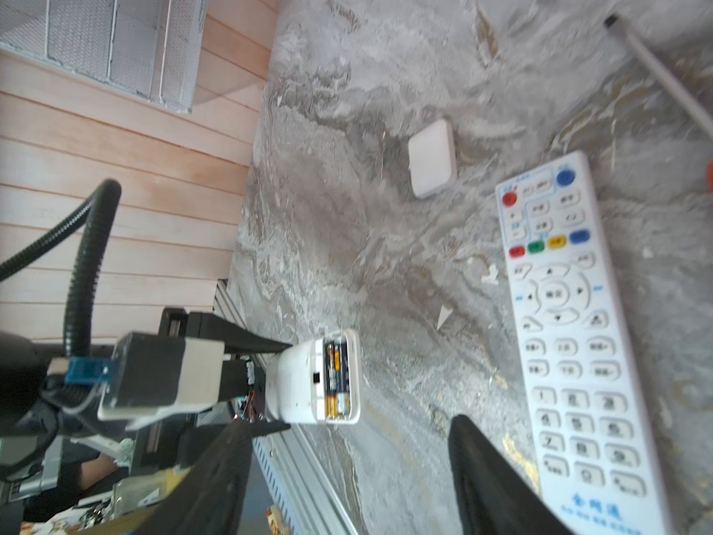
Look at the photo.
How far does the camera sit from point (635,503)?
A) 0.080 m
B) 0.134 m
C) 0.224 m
B
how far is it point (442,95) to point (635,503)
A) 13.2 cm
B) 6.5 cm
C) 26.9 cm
C
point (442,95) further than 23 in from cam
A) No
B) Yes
A
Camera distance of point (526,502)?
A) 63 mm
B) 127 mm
A
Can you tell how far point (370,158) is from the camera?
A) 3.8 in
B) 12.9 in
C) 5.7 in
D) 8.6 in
B
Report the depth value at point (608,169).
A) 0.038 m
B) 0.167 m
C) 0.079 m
B
